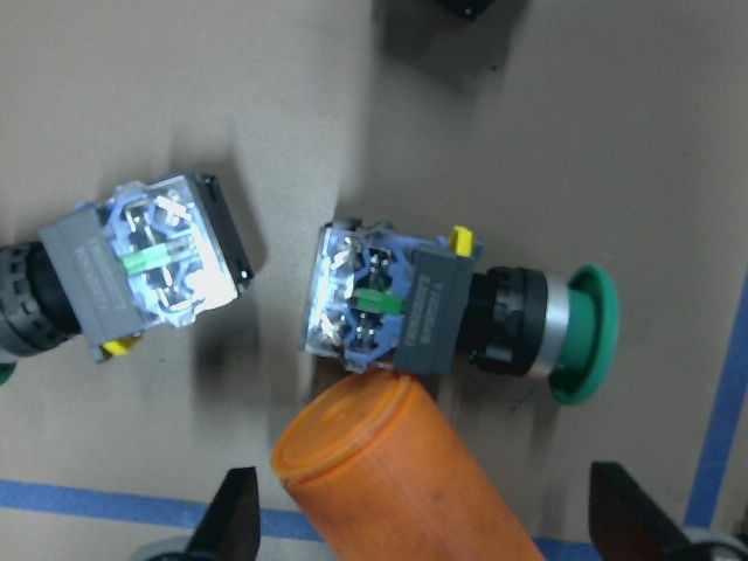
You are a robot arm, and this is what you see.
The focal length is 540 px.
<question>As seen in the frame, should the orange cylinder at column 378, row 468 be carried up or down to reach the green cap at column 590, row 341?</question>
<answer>Up.</answer>
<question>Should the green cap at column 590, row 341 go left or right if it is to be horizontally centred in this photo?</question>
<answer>Left.</answer>
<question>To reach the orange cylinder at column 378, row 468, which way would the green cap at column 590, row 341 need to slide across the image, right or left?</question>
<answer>Left.</answer>
